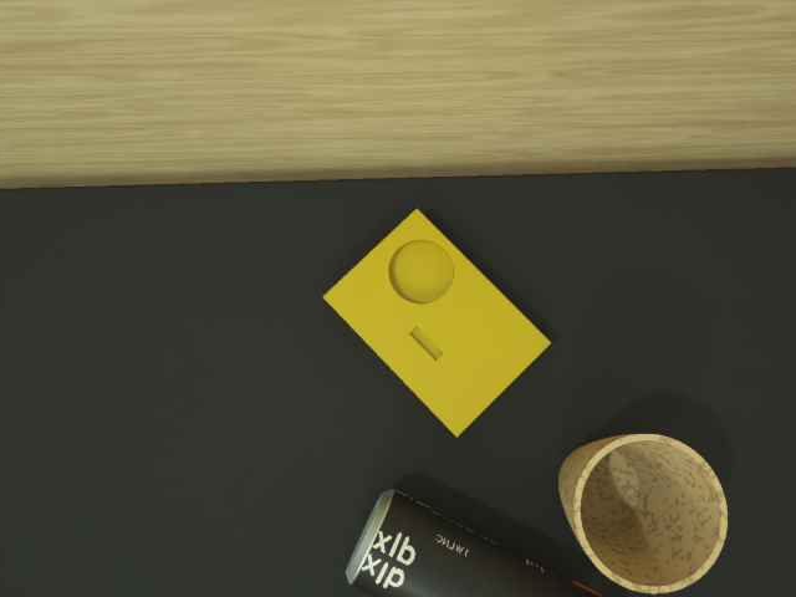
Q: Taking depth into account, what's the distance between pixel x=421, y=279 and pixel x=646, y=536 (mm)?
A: 188 mm
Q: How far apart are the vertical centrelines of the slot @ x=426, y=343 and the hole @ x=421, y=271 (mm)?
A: 43 mm
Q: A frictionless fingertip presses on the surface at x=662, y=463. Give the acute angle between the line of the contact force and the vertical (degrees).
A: 80 degrees
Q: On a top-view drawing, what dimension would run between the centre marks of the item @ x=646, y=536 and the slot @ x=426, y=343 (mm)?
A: 131 mm
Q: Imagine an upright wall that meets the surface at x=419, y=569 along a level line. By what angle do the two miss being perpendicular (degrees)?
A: 5 degrees
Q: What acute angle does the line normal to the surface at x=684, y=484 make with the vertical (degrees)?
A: 81 degrees
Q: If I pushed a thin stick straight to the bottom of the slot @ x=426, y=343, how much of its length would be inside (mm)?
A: 3 mm
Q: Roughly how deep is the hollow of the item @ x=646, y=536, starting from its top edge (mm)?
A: 69 mm
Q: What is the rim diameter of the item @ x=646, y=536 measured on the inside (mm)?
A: 66 mm
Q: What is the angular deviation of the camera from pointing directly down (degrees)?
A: 8 degrees
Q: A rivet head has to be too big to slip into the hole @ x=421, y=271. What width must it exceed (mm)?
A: 39 mm
